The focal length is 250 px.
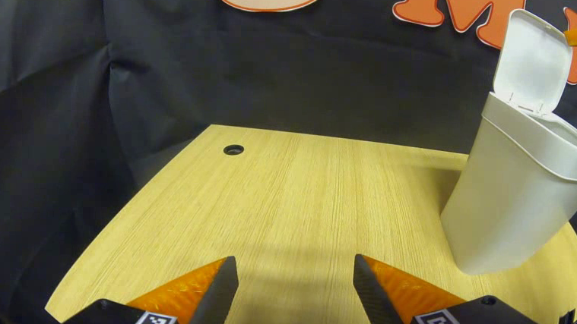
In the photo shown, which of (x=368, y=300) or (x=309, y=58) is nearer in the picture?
(x=368, y=300)

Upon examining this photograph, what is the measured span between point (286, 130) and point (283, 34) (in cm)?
24.4

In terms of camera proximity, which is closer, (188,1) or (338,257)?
(338,257)

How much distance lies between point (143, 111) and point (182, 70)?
0.152 m

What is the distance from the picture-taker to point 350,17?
0.375 m

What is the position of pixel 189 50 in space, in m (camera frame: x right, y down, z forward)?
(-0.221, -0.282, 0.458)

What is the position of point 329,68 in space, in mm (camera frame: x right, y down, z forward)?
(82, -212, 448)

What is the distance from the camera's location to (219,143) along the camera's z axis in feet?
1.663

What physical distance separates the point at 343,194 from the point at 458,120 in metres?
0.340

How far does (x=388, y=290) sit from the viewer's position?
9.4 centimetres

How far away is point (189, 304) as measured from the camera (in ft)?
0.269

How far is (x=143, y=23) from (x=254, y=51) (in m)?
0.281

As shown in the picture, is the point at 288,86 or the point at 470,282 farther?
the point at 288,86

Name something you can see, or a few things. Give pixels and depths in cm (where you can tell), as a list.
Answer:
- light wooden table (290,206): 34.6 cm
- white garbage bin (510,198)

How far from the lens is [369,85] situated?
455 millimetres

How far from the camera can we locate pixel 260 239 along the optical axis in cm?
28.9

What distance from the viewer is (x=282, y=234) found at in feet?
0.973

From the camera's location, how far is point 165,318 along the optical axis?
0.209 ft
